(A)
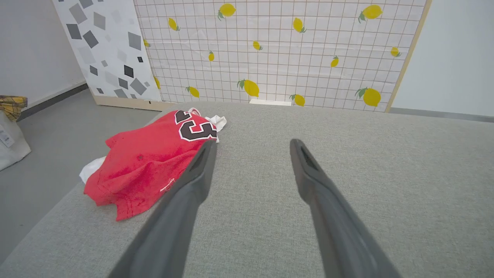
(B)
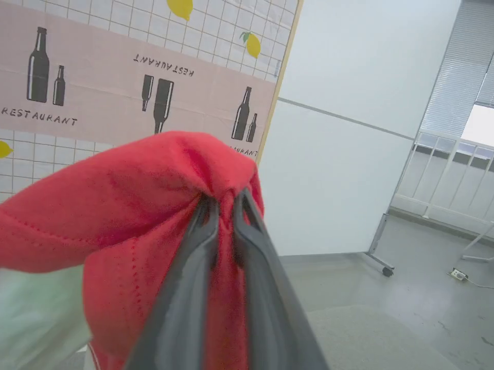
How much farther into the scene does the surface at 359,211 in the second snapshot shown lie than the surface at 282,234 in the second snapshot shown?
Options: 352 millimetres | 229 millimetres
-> 229 millimetres
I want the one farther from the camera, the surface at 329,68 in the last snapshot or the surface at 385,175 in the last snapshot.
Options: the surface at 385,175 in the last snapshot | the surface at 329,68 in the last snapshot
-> the surface at 385,175 in the last snapshot
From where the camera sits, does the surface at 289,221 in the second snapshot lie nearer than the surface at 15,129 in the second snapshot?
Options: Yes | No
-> No
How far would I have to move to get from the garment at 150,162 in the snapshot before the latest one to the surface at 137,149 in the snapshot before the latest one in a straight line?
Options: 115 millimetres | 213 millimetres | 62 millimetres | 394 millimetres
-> 62 millimetres
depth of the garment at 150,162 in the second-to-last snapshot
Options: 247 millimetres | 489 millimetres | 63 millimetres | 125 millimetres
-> 247 millimetres
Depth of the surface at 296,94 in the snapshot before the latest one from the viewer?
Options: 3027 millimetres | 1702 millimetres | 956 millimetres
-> 956 millimetres
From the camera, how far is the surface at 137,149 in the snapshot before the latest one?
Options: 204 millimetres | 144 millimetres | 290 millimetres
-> 290 millimetres
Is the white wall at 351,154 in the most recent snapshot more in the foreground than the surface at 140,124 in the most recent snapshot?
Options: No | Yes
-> No
